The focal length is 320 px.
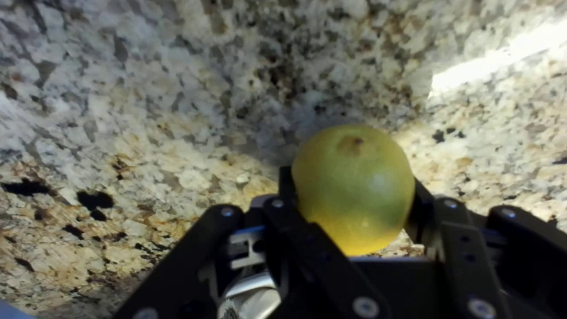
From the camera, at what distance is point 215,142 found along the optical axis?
17.4cm

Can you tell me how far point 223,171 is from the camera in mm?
186

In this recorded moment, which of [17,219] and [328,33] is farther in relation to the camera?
[17,219]

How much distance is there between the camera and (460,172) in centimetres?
17.9

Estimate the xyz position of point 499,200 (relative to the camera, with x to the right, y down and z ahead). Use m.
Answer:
(0.125, 0.023, 0.190)

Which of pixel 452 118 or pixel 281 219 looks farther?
pixel 452 118

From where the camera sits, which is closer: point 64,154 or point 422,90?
point 422,90

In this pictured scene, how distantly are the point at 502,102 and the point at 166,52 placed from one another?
157 mm

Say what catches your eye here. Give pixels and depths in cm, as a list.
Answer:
- yellow-green apple (354, 190): 12.5 cm

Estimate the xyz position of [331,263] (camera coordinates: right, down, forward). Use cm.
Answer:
(1.2, 2.7, 8.5)

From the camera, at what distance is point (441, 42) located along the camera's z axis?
138 millimetres

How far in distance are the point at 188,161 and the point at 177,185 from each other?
0.068ft

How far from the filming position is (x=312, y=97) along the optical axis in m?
0.156

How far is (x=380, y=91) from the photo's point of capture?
0.500 feet

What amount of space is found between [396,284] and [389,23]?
10.2cm

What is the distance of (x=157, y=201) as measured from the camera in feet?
0.665

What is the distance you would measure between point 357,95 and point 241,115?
5.8 cm

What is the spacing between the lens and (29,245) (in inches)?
9.26
